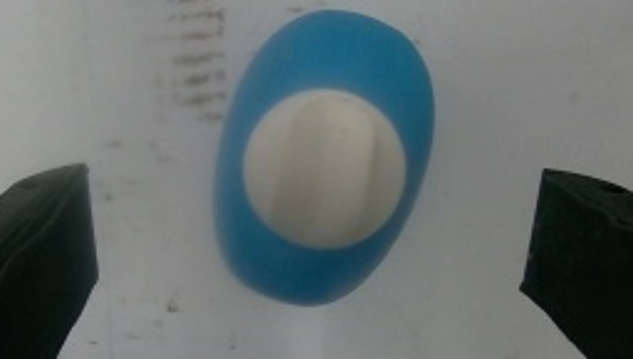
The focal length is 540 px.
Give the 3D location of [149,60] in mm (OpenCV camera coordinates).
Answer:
(-93, -66, 289)

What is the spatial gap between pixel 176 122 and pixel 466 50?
16.0cm

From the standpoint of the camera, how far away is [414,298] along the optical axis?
0.315m

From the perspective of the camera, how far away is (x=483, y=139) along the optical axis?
297 millimetres

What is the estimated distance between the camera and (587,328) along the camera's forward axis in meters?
0.089

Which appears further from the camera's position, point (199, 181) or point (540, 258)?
point (199, 181)

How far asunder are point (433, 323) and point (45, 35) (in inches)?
10.81

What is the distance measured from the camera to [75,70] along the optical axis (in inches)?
11.41

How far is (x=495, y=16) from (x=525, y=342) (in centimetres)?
18.1

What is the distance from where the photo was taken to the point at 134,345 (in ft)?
1.059

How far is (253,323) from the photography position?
319 millimetres

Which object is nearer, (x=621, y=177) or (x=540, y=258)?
(x=540, y=258)

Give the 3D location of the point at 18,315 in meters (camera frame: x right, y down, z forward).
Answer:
(-0.040, 0.018, 0.068)

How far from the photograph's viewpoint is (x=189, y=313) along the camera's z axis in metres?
0.318

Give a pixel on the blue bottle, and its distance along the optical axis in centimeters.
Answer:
(327, 177), 10.5 centimeters

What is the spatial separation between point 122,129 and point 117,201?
43 mm

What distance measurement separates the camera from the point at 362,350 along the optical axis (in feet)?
1.054

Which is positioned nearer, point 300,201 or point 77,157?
point 300,201
